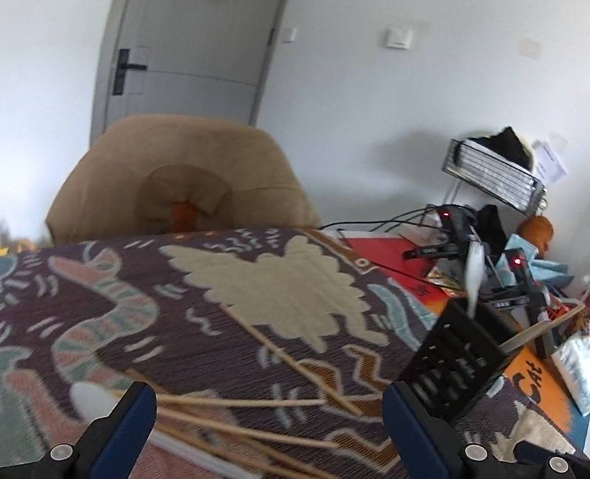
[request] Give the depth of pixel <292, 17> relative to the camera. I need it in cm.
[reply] 144.6 cm.
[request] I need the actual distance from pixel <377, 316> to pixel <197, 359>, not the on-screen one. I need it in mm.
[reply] 248 mm.
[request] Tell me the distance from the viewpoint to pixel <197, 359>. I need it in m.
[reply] 0.272 m.
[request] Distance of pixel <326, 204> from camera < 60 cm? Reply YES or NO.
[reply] NO.
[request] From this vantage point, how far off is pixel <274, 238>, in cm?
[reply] 54.8 cm.
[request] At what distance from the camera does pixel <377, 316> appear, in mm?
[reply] 417 mm.
